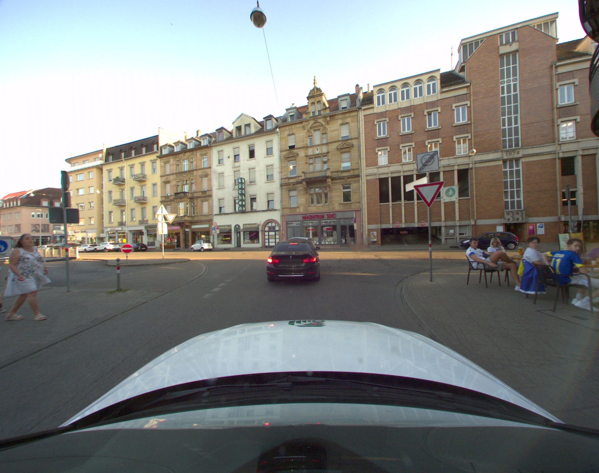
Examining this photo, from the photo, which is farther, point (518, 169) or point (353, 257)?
point (518, 169)

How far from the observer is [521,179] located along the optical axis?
71.5ft

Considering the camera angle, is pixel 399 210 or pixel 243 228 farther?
pixel 243 228

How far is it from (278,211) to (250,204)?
190 inches

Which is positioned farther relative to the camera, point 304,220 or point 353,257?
point 304,220

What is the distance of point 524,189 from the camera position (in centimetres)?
2163

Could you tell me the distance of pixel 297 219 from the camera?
29769 millimetres

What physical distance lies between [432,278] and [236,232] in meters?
30.4

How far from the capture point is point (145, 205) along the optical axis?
132 ft

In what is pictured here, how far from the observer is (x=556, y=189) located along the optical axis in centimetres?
2079

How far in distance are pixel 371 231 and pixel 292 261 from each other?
2139 cm

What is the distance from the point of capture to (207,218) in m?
35.1

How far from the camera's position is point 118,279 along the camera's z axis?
9229 mm

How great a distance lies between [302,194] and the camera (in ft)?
97.0

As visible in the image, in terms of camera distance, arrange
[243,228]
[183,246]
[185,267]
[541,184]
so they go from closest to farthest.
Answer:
1. [185,267]
2. [541,184]
3. [243,228]
4. [183,246]

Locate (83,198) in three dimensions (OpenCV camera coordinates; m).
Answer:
(-45.94, -7.60, 46.81)

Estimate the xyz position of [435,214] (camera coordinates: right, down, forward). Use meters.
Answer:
(14.29, -2.22, 24.38)

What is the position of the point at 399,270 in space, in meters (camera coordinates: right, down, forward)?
(3.92, 1.43, 9.17)

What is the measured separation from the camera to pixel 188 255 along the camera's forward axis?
2219 centimetres

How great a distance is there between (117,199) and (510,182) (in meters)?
59.9

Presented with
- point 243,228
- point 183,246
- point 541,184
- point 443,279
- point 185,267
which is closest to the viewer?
point 443,279

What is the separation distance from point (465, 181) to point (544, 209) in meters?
7.10

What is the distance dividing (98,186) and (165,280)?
5325 centimetres
